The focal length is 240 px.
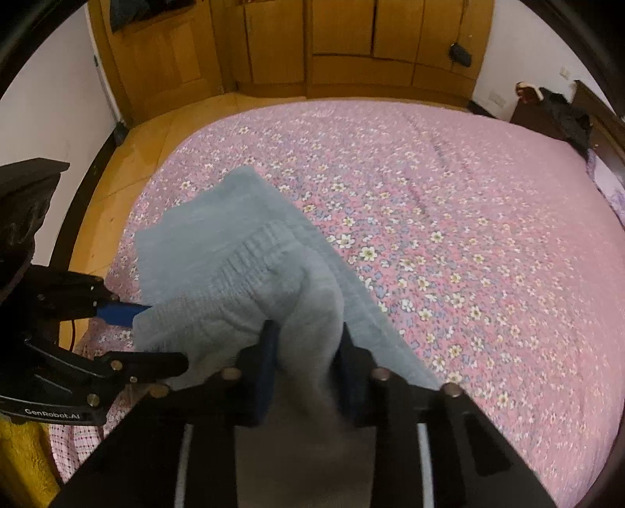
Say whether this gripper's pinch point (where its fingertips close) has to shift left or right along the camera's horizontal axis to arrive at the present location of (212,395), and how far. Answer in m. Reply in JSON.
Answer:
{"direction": "left", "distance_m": 0.031}

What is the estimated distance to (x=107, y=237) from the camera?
773mm

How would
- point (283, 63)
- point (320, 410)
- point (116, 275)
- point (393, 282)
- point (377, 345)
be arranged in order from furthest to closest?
point (283, 63), point (116, 275), point (393, 282), point (377, 345), point (320, 410)

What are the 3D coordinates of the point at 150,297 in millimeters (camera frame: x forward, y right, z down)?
(154, -115, 24)

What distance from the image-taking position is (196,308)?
127mm

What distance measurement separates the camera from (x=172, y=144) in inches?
42.83

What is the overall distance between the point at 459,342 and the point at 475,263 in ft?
0.236

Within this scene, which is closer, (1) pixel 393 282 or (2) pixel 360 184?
(1) pixel 393 282

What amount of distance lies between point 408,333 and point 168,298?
163 mm

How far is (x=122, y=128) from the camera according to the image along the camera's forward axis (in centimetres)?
122.5

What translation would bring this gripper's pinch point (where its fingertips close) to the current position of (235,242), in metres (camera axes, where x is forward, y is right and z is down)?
(0.037, -0.049, -0.053)

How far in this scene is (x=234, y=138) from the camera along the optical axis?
0.825 ft

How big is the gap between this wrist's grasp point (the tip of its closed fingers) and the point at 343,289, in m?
0.034

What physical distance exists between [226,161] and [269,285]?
0.178m

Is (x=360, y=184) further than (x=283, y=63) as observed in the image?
No

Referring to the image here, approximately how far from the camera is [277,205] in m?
0.183

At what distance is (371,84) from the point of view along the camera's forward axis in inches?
49.07

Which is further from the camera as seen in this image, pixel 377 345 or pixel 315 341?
pixel 377 345

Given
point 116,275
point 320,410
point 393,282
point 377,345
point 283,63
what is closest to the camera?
point 320,410

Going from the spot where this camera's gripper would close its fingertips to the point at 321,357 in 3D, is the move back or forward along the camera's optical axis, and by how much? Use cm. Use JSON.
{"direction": "back", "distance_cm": 3.2}

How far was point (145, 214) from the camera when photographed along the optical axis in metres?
0.227

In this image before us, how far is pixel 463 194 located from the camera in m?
0.203

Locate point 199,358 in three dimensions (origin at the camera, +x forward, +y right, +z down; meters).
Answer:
(0.121, -0.060, 0.053)

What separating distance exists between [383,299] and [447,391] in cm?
8.5

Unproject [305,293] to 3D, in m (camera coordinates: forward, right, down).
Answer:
(0.107, 0.001, 0.012)

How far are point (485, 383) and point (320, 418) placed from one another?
0.387ft

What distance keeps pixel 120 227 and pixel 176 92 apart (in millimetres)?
1281
